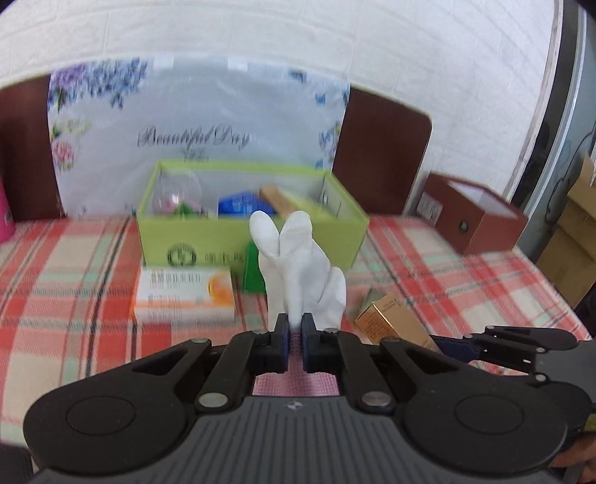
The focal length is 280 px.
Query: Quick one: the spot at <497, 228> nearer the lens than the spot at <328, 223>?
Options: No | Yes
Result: No
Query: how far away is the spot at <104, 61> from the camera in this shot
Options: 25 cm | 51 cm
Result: 25 cm
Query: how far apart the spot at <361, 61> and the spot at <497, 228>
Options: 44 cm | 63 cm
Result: 44 cm
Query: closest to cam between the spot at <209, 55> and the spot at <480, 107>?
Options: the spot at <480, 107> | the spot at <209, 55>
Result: the spot at <209, 55>
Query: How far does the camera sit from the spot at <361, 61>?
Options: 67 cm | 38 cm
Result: 38 cm
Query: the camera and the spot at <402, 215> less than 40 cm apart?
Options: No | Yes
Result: No
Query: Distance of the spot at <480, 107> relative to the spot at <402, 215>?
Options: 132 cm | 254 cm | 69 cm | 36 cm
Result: 36 cm
